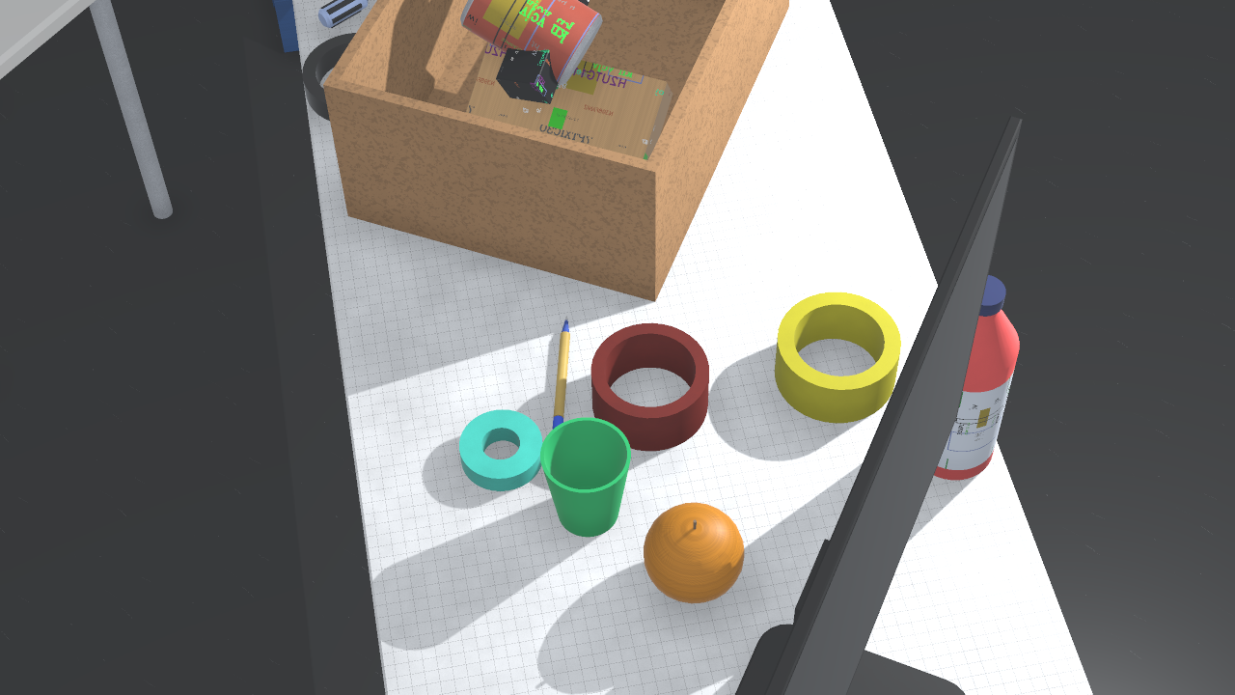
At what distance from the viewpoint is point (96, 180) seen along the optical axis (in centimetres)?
284.7

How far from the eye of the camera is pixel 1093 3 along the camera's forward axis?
304.7cm

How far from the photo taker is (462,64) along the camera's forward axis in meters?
1.890

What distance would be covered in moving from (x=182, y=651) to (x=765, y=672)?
1113 millimetres

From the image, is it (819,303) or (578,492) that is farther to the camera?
(819,303)

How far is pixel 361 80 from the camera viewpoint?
1.692 metres

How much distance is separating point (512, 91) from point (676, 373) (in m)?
0.299

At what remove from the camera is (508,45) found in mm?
1723

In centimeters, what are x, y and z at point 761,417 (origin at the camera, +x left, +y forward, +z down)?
(-12.2, 163.4, 5.9)

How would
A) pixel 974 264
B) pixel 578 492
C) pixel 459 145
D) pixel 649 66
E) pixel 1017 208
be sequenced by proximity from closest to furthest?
pixel 974 264 → pixel 578 492 → pixel 459 145 → pixel 649 66 → pixel 1017 208

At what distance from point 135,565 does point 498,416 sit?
1.003 metres

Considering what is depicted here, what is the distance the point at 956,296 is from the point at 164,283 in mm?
1766

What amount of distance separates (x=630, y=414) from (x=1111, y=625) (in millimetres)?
1038

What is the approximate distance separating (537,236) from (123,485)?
1.043 m

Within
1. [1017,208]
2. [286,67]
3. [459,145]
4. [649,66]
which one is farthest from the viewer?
[286,67]

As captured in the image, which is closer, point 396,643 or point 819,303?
point 396,643

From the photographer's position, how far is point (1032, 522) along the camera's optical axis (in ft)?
8.100

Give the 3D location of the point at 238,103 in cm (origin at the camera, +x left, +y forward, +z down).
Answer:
(57.7, 293.9, -37.1)

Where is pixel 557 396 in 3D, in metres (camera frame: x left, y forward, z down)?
(0.051, 1.640, 0.041)

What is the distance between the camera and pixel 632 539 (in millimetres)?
1563

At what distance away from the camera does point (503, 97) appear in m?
1.788

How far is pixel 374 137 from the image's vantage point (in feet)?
5.484

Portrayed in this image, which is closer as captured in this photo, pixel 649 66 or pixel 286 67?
pixel 649 66
